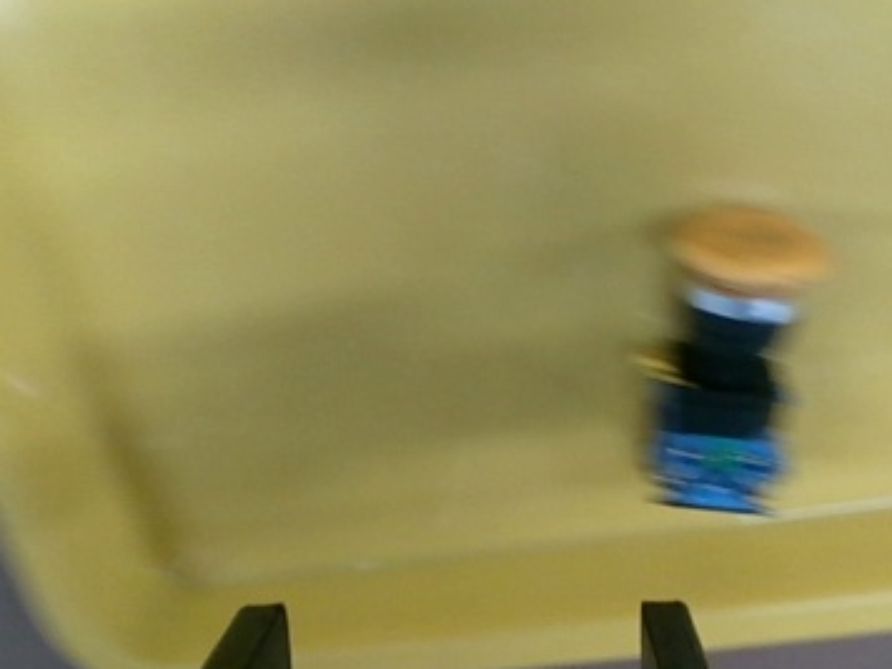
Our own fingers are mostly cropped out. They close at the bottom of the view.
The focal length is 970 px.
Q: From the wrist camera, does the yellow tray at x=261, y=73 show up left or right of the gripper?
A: left
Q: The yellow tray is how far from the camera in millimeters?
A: 260
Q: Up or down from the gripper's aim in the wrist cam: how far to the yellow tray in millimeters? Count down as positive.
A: -106
